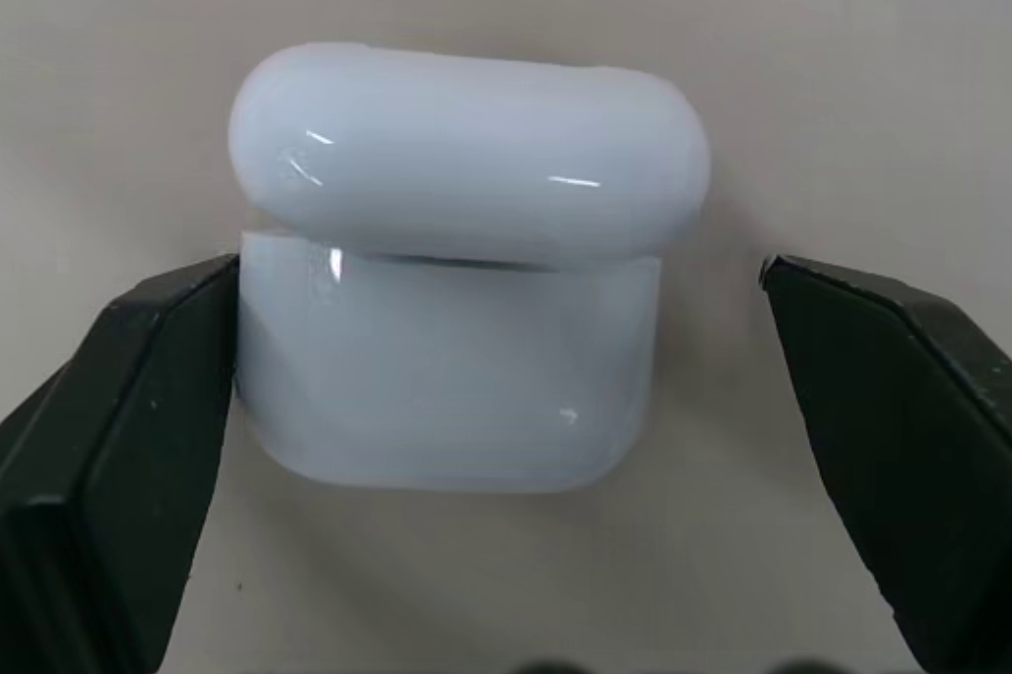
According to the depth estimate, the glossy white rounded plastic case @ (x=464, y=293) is 86mm from the camera.
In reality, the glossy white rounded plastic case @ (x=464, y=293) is 48mm wide.
